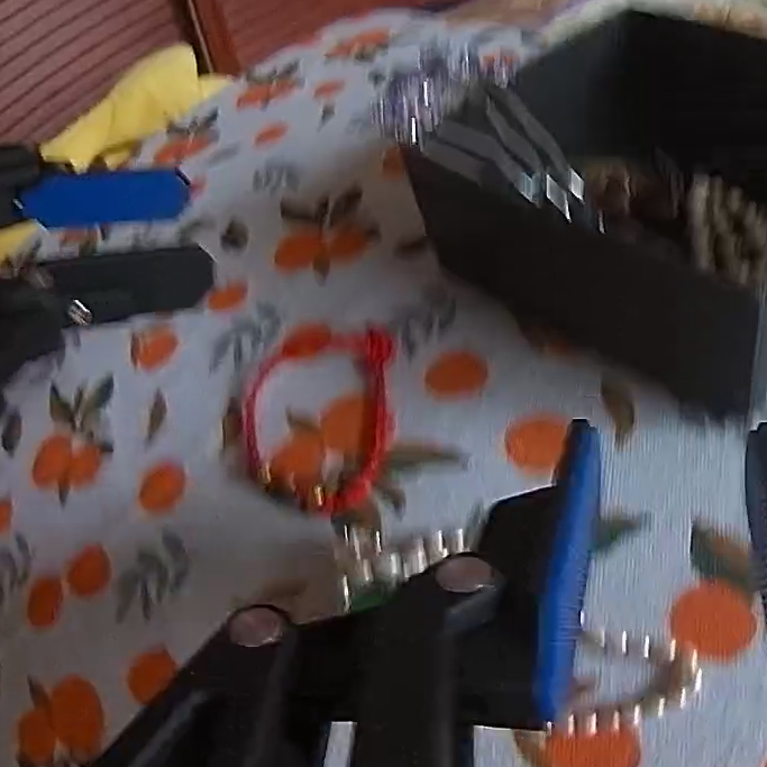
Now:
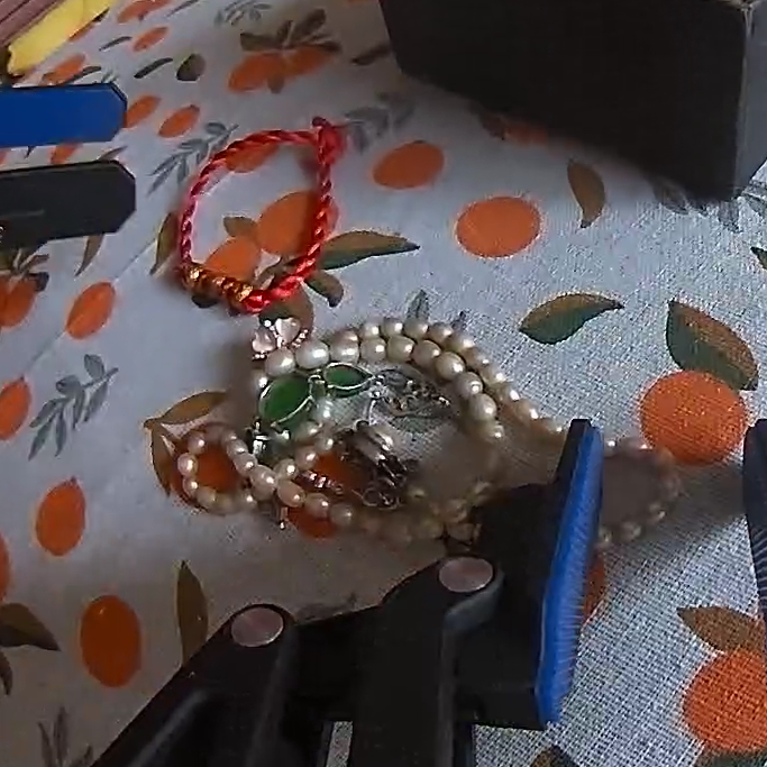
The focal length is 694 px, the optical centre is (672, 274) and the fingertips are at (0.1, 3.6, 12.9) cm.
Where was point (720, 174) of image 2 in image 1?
[738, 400]
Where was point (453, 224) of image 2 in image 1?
[501, 438]
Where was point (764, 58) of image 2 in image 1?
out of view
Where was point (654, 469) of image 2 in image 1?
[681, 664]
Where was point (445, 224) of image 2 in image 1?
[494, 438]
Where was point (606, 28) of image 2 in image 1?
[636, 285]
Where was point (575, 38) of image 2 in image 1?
[607, 286]
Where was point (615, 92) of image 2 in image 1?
[644, 332]
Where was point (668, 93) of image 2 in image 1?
[691, 340]
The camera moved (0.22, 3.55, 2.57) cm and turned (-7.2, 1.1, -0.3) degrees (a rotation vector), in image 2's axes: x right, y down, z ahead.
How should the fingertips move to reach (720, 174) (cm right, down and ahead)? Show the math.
Match in image 1: (738, 400)
Lens distortion: small
Without the rotation = (738, 400) rotated by (7.2, -1.1, 0.3) degrees = (723, 312)
Parallax in y = 312 − 174 = 138 px
Pixels from centre = 312 − 274 = 38 px
Depth = (focal length × move down − pixels from centre × move ahead) / parallax = (694 × 3.55 − 38 × 2.57) / 138 = (2463.7 − 97.66) / 138 = 2366.04 / 138 = 17.1 cm
Right of the camera = (x − centre x) × depth / focal length = (720 − 672) × 17.1 / 694 = 1.2 cm
Down from the camera = (y − centre y) × depth / focal length = (174 − 274) × 17.1 / 694 = -2.5 cm
Offset = (right, down, depth) − fingertips = (1.2, -2.5, 17.1) − (0.1, 3.6, 12.9) = (1.1, -6.1, 4.2) cm
Is that point where the fingertips would close? no
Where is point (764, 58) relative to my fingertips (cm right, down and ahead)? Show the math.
Match in image 1: out of view, so can't triangulate
Depth ≈ 14.6 cm
Right of the camera ≈ 2.0 cm
Down from the camera ≈ -4.7 cm
Offset = (right, down, depth) − fingertips = (2.0, -4.7, 14.6) − (0.1, 3.6, 12.9) = (1.9, -8.3, 1.7) cm
Is that point where the fingertips would close? no
